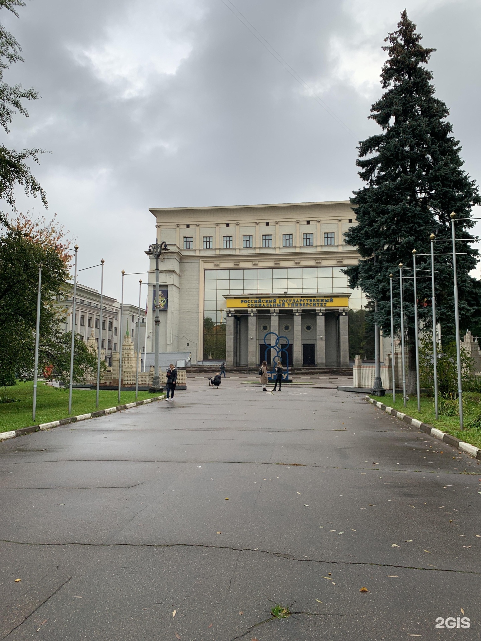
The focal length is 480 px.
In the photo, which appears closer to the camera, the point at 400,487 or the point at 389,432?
the point at 400,487

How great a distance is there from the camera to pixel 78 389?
31.0 m

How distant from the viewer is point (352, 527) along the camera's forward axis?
16.0ft

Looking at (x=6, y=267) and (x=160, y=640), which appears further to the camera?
(x=6, y=267)

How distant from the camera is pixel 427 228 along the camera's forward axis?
936 inches

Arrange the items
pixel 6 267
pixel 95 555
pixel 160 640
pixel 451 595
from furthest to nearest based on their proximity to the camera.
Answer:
pixel 6 267 > pixel 95 555 > pixel 451 595 > pixel 160 640

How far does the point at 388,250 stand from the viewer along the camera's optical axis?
24.8 meters

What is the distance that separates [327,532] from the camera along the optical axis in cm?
473

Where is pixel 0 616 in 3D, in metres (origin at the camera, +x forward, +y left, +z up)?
(3.18, 1.59, -1.97)

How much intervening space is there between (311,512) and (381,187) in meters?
21.8

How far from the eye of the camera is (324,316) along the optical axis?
6056 cm

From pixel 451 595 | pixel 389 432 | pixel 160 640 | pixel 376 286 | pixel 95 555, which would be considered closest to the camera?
pixel 160 640

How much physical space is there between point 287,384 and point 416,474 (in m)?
30.3

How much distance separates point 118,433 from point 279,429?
4098mm

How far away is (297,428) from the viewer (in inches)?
492

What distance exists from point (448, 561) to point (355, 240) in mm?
23531

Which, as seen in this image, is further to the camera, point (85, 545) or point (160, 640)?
point (85, 545)

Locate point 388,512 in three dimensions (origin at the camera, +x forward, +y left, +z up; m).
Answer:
(5.45, -1.69, -2.19)

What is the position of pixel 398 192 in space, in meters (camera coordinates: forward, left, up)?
(24.39, -8.09, 6.54)

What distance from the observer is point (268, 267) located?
64250 mm

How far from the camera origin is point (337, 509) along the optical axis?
551cm

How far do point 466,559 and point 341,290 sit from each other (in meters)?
59.0

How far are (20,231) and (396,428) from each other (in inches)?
644
